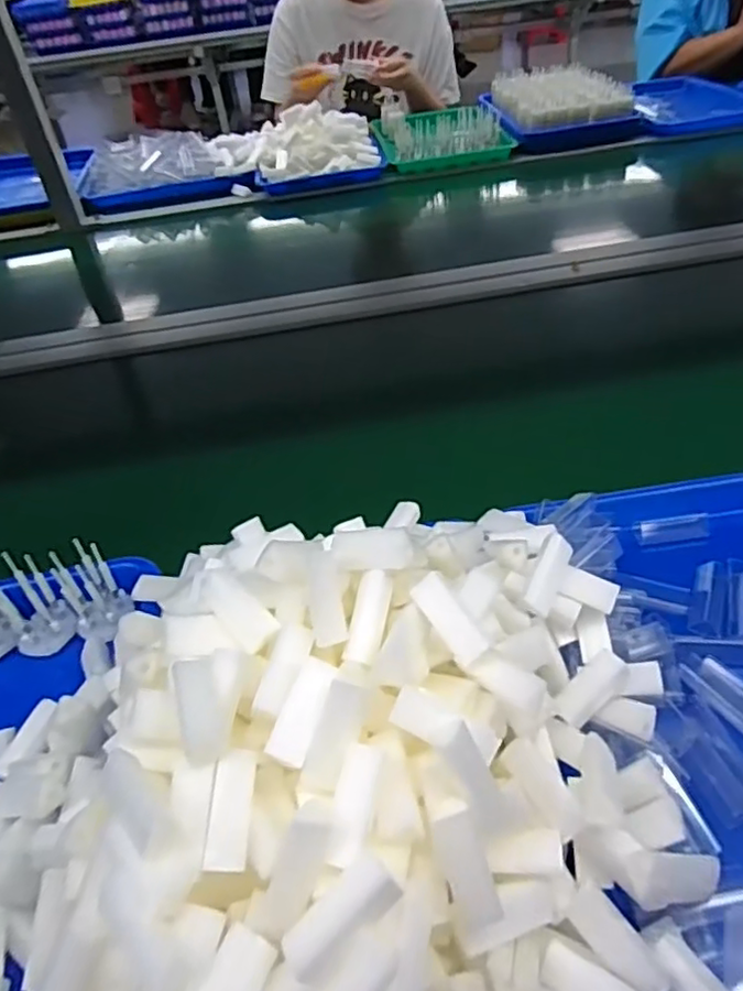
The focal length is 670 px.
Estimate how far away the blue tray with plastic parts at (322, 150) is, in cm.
132.6
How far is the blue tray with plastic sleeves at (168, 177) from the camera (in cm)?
132.1
